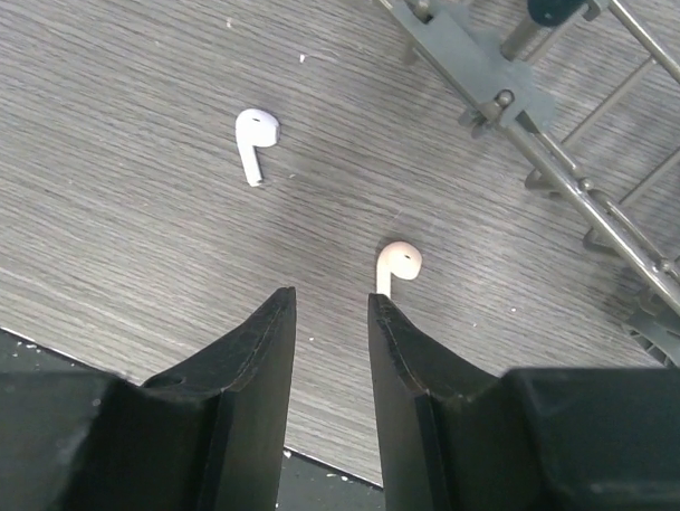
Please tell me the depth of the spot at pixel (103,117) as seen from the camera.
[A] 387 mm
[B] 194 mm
B
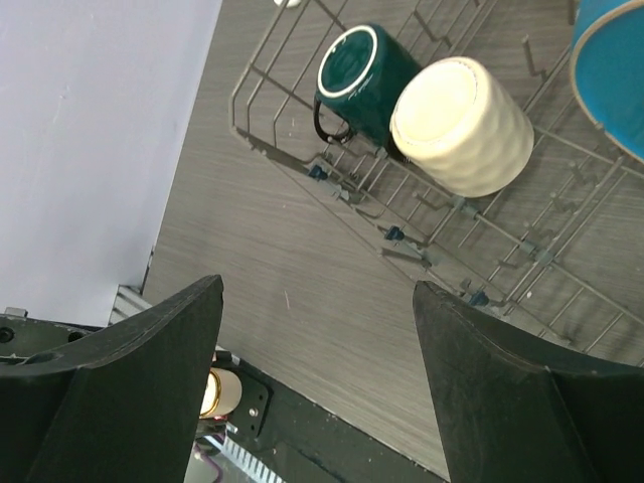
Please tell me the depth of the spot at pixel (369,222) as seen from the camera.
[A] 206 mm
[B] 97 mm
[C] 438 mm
C
